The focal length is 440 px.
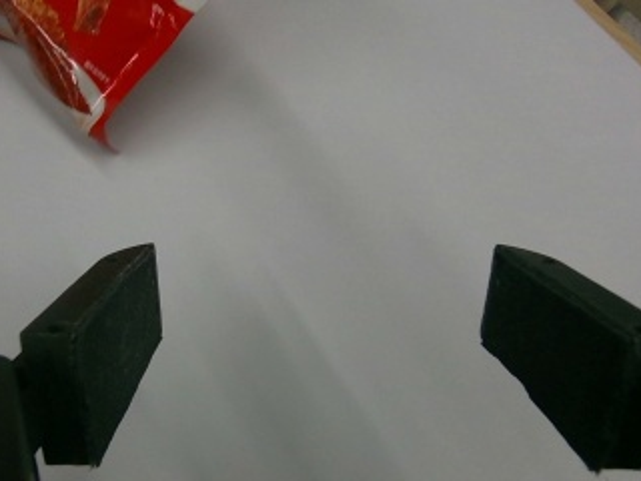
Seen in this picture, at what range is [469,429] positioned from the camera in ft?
0.515

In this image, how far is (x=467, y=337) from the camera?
174mm

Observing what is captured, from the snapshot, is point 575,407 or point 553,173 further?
point 553,173

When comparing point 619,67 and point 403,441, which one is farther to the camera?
point 619,67

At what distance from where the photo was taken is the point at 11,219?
0.130 m

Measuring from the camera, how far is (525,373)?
0.089m

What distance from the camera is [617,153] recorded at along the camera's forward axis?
0.275 meters

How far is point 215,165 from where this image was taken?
167 mm

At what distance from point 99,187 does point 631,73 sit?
0.367 m

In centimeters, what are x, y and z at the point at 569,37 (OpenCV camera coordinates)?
(17.7, -14.5, 32.5)

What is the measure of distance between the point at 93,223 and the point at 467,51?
236 millimetres

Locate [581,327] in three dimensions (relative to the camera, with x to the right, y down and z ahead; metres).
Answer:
(0.043, 0.015, 0.076)

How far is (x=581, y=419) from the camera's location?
0.077 m

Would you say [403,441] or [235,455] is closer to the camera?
[235,455]

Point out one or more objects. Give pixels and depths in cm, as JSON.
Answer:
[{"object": "packet", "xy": [79, 51], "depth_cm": 14.6}]

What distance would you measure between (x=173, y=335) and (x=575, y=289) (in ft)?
0.353

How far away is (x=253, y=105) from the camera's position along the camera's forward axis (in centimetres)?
18.8
